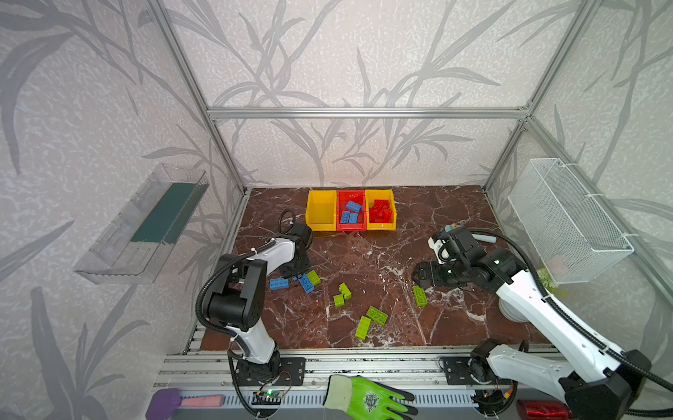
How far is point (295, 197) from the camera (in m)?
1.208
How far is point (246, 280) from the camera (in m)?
0.488
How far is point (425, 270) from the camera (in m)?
0.675
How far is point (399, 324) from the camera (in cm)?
84.0
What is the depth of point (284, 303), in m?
0.884
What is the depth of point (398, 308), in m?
0.872
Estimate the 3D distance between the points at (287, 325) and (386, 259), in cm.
41.8
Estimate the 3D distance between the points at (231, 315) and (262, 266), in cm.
10.1
